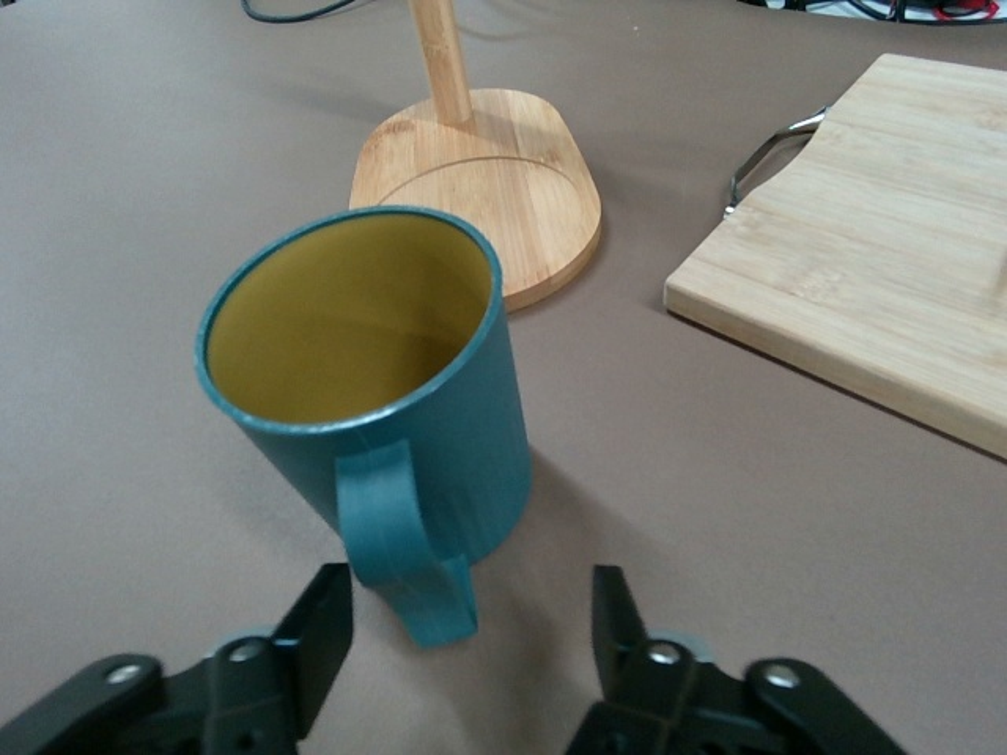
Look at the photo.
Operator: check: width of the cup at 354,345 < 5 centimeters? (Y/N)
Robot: N
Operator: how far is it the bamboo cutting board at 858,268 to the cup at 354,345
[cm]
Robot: 20.6
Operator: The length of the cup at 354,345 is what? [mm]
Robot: 120
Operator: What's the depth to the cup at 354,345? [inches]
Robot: 8.6
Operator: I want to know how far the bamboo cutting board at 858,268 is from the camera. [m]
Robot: 0.252
